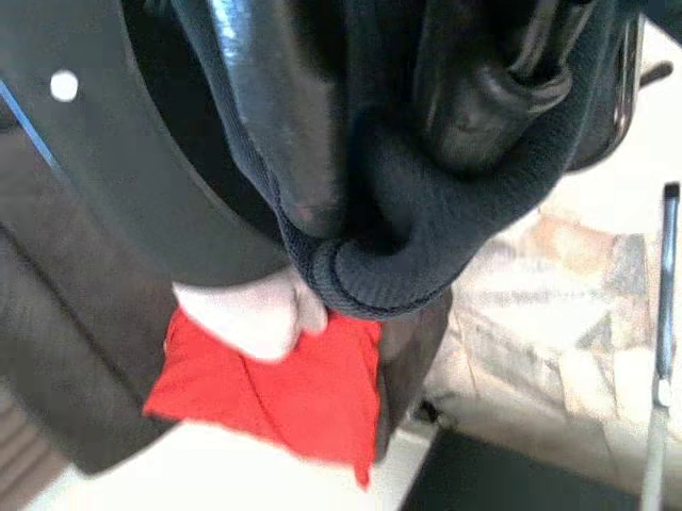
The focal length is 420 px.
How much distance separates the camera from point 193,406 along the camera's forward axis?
85.7 centimetres

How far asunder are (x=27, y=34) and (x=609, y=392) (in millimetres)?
1216

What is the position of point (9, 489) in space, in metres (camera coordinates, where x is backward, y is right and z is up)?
(-1.013, -0.810, -0.558)

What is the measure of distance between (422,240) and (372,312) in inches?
0.78

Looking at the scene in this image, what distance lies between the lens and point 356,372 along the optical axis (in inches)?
29.16

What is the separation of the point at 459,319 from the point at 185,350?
2.346 ft

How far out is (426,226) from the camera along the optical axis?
0.216ft

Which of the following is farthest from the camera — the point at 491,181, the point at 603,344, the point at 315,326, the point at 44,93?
the point at 603,344

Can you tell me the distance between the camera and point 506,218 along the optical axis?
66 millimetres

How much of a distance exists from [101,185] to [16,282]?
59.3cm

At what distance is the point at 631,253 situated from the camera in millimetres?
839

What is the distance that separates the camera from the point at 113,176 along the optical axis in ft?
1.150

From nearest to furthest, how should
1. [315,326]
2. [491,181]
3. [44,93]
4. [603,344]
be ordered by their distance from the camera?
1. [491,181]
2. [44,93]
3. [315,326]
4. [603,344]

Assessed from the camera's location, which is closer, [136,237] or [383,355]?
[136,237]

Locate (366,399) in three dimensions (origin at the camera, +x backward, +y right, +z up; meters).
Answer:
(-0.744, 0.042, -0.247)

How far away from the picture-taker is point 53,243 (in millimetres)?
780

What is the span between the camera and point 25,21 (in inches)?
11.74

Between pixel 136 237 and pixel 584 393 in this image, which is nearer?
pixel 136 237

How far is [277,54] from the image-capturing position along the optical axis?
0.207ft

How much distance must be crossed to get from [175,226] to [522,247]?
2.601 feet

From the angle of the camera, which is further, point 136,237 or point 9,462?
point 9,462

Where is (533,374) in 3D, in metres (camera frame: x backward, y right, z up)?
(-1.109, 0.506, -0.302)
